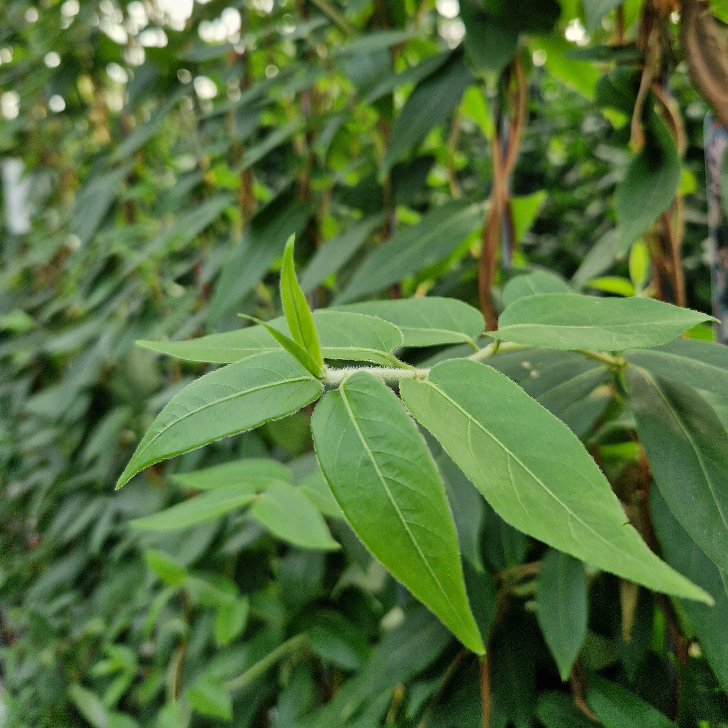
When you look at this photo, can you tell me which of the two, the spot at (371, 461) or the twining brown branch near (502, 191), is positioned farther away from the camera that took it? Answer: The twining brown branch near (502, 191) sits farther back.
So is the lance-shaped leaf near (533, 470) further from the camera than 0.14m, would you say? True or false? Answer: True.
